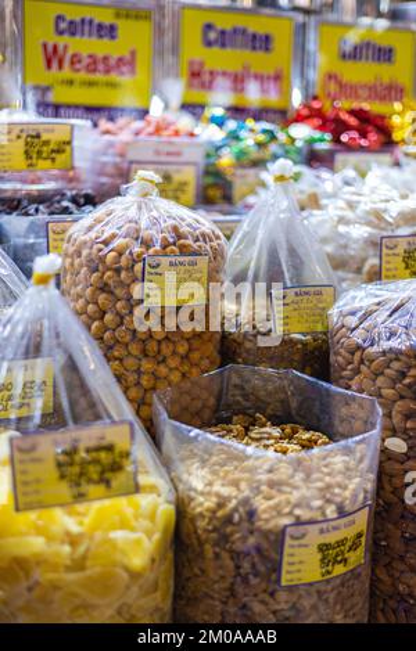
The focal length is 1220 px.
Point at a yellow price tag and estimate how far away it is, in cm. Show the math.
Location: (72, 466)
Endpoints: (13, 477), (132, 455)
Span in the image = √((132 - 13)² + (477 - 455)²) = 121 px
True span ≈ 11.5 cm
Distance from the camera = focal length × true span / span in the image = 1220 × 11.5 / 121 = 116.0 cm
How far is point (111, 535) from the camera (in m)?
1.162
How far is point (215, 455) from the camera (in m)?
1.231
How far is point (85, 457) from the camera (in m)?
1.165
